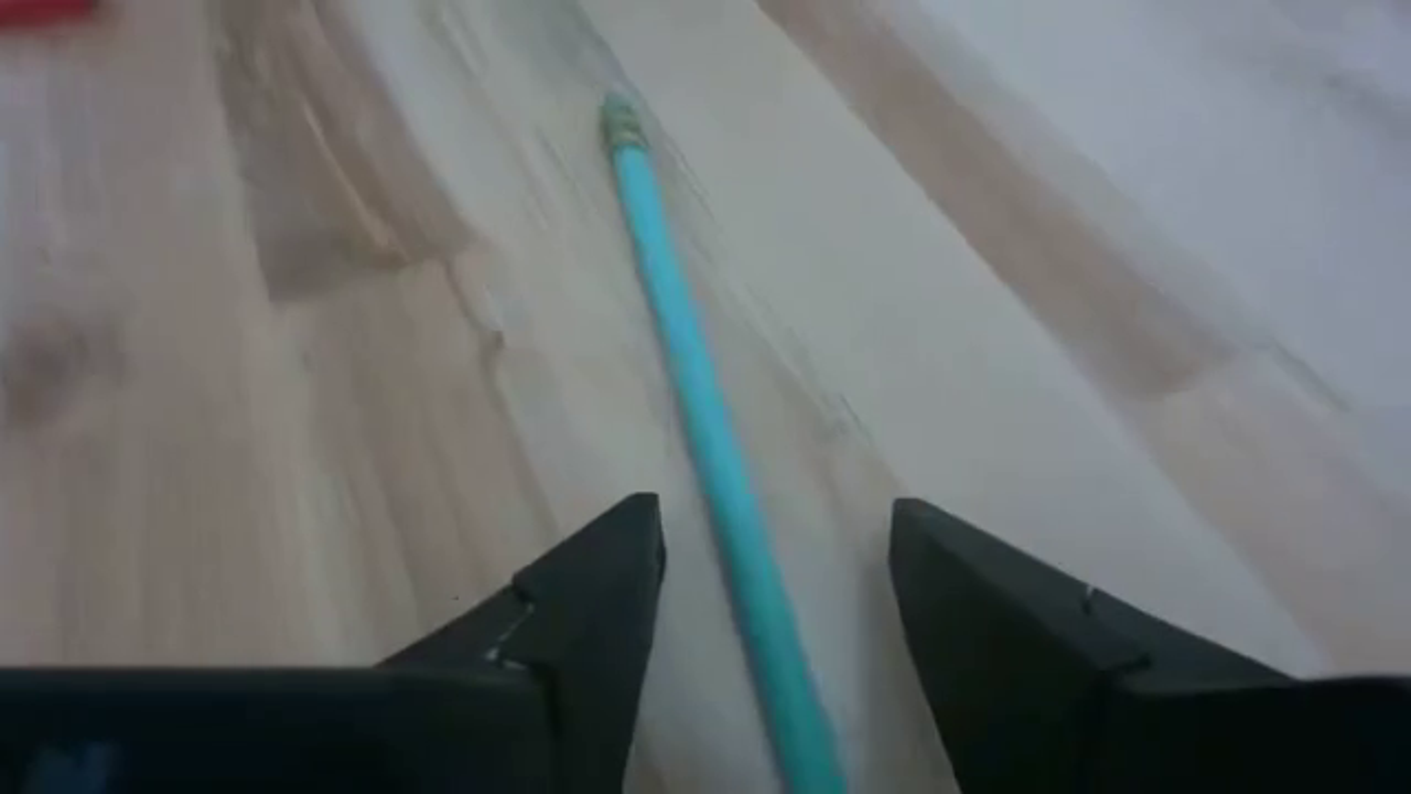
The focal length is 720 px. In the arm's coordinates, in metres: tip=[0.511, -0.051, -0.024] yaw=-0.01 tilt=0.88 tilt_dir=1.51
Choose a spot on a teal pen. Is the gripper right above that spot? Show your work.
Teal pen: pixel (704, 420)
Spot straight below the gripper: (777, 522)
Gap right in the picture: about -0.011 m
Gap up in the picture: about 0.015 m
Picture right, in the arm's axes = (cos(yaw), sin(yaw)) = (cos(-0.01), sin(-0.01)) = (1.000, -0.010)
Picture up, in the arm's axes = (-sin(yaw), cos(yaw)) = (0.010, 1.000)
Move = gap right * picture right + gap up * picture up = -0.011 * (1.000, -0.010) + 0.015 * (0.010, 1.000) = (-0.011, 0.015) m
Goal = tip + move = (0.511, -0.051) + (-0.011, 0.015) = (0.500, -0.036) m
Length of the move = sqrt((-0.011)^2 + 0.015^2) = 0.019 m
Lined up (within 0.02 m)? 0.019 < 0.02, so yes
